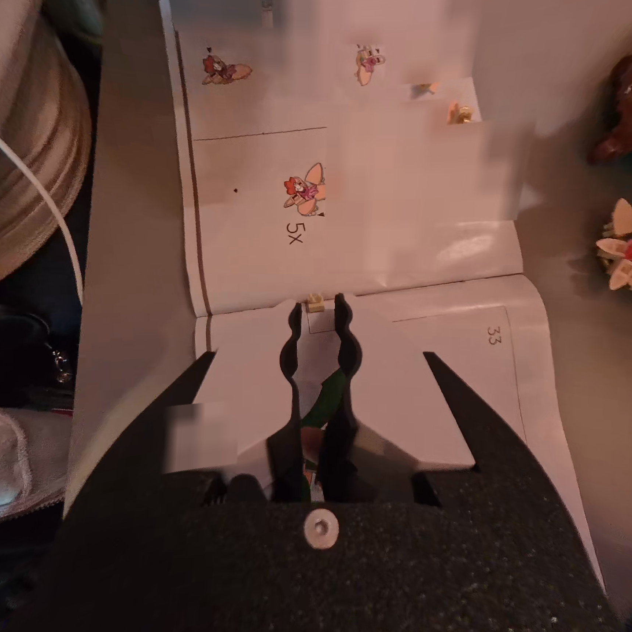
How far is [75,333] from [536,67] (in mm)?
369

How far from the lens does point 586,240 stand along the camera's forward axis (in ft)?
0.54

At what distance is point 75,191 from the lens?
0.22m

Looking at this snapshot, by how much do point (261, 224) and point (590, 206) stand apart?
18.9 cm

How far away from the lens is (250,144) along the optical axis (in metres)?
0.17

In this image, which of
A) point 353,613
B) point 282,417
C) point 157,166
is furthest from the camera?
point 157,166

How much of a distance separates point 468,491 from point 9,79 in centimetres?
26.5

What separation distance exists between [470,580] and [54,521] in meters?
0.25

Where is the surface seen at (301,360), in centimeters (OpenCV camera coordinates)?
(-0.7, 2.3, 14.9)

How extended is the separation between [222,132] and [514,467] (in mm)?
200

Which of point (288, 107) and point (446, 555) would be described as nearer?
point (446, 555)

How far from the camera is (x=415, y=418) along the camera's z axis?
71 millimetres

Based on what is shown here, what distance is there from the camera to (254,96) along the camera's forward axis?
0.582 ft

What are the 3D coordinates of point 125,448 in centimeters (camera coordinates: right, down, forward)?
(-4.2, 3.0, 6.6)

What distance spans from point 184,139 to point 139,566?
7.58 inches

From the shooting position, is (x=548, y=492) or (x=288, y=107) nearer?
(x=548, y=492)

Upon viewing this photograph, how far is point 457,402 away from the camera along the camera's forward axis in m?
0.07

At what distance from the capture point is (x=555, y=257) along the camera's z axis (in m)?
0.16

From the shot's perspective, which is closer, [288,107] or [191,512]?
[191,512]

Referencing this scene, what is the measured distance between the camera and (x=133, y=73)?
17.9 cm

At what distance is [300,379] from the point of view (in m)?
0.15

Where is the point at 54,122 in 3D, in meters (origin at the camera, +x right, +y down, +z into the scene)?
(-0.170, -0.125, 0.200)

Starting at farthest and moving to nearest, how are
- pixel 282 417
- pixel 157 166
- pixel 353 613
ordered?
pixel 157 166 > pixel 282 417 > pixel 353 613
